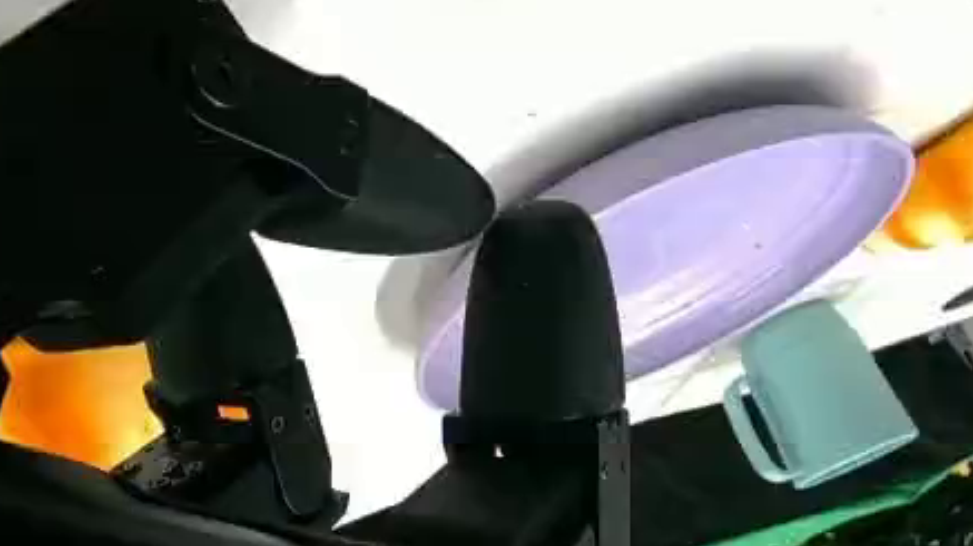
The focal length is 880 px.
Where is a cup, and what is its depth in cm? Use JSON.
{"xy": [818, 397], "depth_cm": 50.0}
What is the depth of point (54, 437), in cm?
22.0
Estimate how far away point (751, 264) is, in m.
0.387
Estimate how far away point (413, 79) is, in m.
0.206
